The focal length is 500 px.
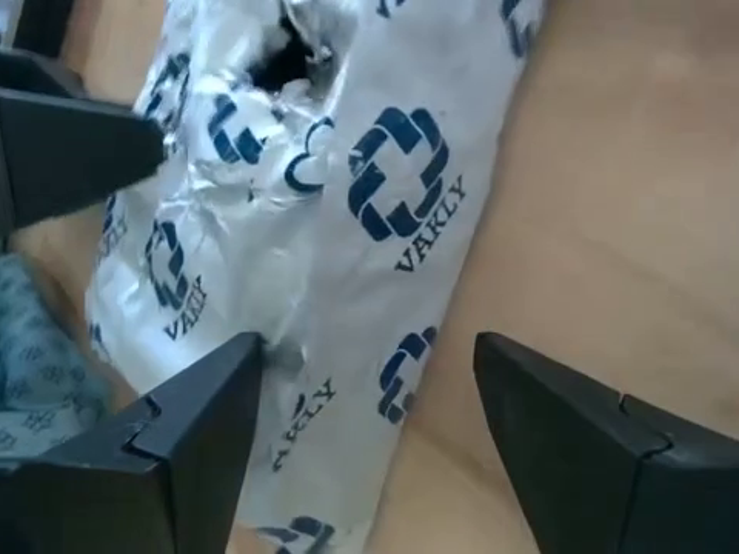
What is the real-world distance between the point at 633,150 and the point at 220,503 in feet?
0.336

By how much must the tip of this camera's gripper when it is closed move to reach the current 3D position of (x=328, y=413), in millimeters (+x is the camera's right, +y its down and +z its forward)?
(-12, 14, 9)

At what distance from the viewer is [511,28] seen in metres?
0.112

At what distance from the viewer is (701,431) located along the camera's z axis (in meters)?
0.067

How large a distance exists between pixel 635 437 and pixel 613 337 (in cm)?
4.4

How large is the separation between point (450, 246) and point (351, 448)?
0.055 meters

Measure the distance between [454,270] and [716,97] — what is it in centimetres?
5.9

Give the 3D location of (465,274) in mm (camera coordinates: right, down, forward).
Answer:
(23, -1, 123)

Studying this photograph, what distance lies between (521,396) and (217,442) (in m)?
0.051

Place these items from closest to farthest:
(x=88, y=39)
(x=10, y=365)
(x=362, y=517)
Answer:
(x=362, y=517) < (x=10, y=365) < (x=88, y=39)

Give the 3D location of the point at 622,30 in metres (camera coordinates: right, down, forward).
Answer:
(0.053, -0.052, 0.108)

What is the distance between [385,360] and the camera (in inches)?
4.77

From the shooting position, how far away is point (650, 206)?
0.103 m

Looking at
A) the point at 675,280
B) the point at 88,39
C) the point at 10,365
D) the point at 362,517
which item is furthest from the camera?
the point at 88,39

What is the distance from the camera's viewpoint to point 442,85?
111mm

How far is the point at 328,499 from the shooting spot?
0.124m

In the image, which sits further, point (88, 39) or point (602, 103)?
point (88, 39)

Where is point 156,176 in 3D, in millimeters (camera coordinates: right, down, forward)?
(-58, -28, 133)

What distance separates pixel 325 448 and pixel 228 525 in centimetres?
4.1

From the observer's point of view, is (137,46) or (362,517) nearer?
(362,517)

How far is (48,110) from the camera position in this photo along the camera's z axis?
11.1cm

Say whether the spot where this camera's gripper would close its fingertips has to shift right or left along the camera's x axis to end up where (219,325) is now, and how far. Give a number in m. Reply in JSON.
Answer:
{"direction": "left", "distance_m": 0.040}

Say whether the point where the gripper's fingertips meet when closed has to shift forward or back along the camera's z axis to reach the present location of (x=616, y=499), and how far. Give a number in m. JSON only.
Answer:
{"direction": "back", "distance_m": 0.044}

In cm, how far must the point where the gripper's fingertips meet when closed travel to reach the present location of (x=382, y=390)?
1.6

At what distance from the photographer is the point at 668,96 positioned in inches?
4.03

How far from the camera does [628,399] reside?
0.076m

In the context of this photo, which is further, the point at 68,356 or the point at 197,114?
the point at 68,356
